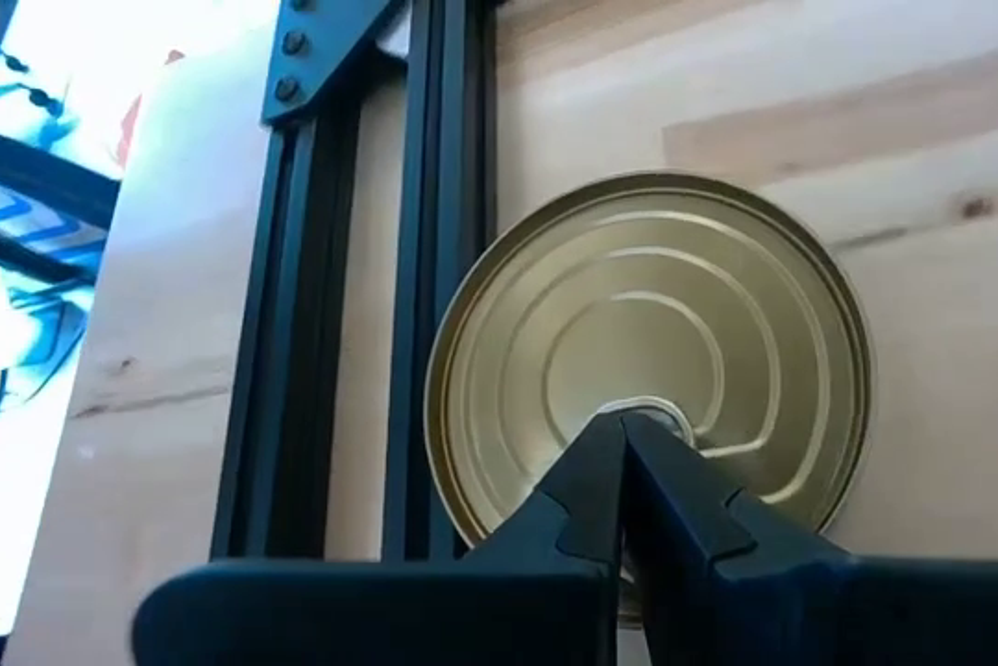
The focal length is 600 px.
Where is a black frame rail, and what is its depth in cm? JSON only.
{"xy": [328, 71], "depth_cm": 18.4}
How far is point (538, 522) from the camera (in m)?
0.066
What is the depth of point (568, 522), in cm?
6.5
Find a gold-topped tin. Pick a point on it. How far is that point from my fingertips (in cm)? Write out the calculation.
Where the fingertips would meet: pixel (627, 443), depth ≈ 11.0 cm
Gold-topped tin: pixel (660, 298), depth ≈ 11.5 cm
Ahead = object depth - fingertip depth = 11.5 - 11.0 = 0.5 cm
Right of the fingertips ≈ 0.7 cm
Down from the fingertips ≈ -2.7 cm
Total distance = sqrt(ahead^2 + right^2 + down^2) = sqrt(0.5^2 + 0.7^2 + (-2.7)^2) = 2.8 cm
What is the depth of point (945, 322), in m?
0.119
